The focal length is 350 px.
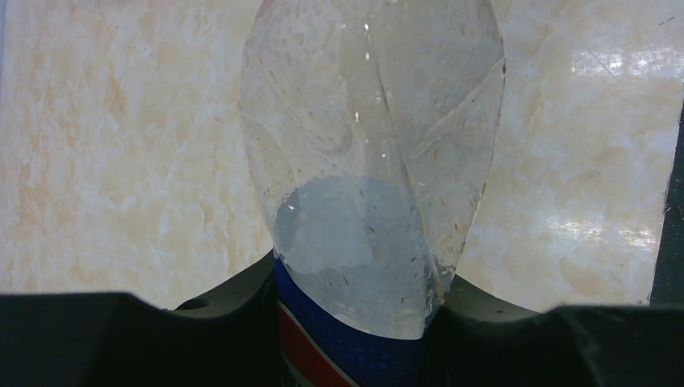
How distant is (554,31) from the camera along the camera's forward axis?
0.191 metres

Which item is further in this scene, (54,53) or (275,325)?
(54,53)

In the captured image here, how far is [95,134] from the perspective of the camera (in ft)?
1.220

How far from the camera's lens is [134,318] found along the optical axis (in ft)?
0.113

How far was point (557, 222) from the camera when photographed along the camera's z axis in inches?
7.48

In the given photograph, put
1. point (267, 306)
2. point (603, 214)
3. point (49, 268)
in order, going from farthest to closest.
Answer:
point (49, 268) > point (603, 214) > point (267, 306)

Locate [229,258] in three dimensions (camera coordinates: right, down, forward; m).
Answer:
(-0.098, 0.054, 0.289)

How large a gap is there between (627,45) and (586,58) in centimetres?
1.8

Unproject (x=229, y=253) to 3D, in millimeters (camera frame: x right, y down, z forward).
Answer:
(-98, 50, 289)

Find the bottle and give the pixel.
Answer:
[372, 161]

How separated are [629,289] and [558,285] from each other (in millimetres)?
32

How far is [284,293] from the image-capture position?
3.75 inches

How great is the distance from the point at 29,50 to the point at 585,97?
0.595m

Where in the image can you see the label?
(323, 354)

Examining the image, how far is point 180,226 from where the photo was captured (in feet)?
1.032

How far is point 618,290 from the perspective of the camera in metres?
0.178

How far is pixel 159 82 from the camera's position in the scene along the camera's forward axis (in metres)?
0.329

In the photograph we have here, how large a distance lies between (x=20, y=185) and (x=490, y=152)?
1.808 feet
